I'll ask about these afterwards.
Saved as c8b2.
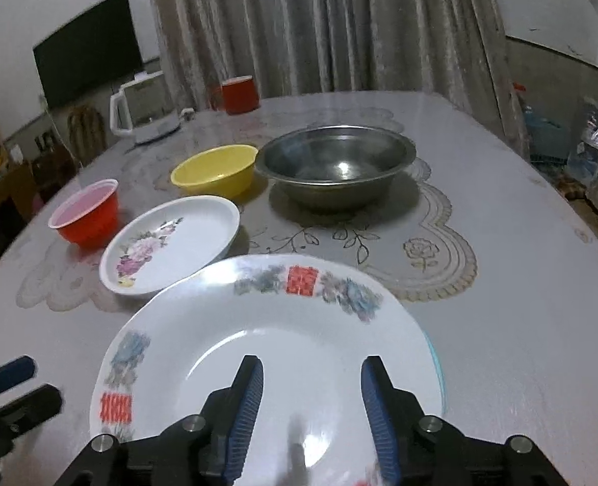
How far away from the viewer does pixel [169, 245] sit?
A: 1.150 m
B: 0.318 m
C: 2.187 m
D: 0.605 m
B
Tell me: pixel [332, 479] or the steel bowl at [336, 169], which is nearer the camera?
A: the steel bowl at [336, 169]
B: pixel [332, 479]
B
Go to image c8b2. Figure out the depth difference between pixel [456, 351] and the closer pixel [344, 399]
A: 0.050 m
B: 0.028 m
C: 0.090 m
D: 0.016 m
B
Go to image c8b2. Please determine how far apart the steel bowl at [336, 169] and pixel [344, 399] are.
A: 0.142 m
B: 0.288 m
B
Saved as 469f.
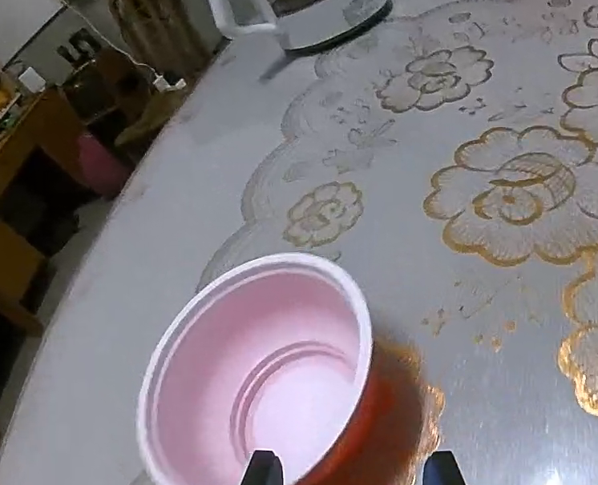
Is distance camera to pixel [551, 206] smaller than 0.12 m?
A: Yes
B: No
B
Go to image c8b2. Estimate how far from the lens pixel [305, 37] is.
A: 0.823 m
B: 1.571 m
B
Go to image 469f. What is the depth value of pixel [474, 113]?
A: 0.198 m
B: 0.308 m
B
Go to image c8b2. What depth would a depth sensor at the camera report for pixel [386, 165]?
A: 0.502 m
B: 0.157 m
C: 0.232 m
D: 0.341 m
D
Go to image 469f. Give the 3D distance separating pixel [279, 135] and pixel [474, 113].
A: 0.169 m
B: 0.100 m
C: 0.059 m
A
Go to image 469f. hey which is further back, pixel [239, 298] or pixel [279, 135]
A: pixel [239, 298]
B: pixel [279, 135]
B
